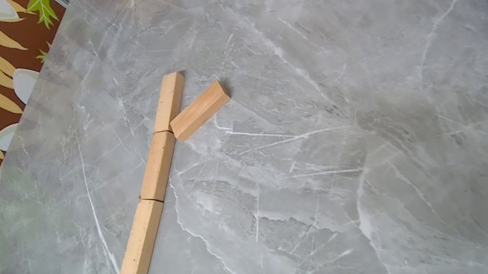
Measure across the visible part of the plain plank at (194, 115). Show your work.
Physical size ≈ 7.5 cm
Edge pixels: (174, 134), (223, 89)
Apparent size = √((223 - 174)² + (134 - 89)²) = 67 px
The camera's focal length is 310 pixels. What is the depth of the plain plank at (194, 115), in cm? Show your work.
Distance = focal length · physical size / apparent size = 310 · 7.5 / 67 = 34.7 cm
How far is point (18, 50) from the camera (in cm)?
62.9
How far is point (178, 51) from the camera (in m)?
0.426
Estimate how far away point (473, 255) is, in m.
0.207
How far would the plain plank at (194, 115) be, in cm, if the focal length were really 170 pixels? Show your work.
Distance = focal length · physical size / apparent size = 170 · 7.5 / 67 = 19.0 cm
